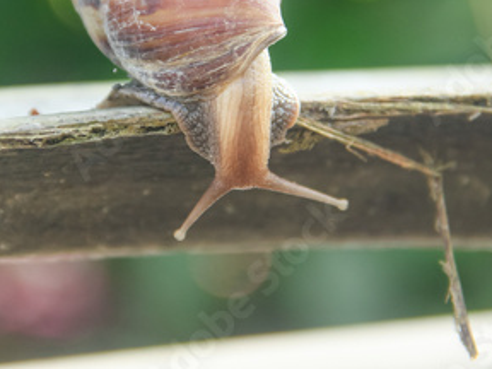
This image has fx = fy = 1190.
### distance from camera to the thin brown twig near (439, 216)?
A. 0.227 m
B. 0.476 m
A

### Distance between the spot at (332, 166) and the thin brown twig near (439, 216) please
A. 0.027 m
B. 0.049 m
A

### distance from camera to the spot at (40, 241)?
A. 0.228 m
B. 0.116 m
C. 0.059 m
A

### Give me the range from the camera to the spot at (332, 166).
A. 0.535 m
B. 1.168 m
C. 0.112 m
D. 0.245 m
D

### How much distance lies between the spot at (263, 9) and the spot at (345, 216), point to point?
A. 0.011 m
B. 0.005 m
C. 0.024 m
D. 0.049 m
D

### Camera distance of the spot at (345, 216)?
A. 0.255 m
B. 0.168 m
A

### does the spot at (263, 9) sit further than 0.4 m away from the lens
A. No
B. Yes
A

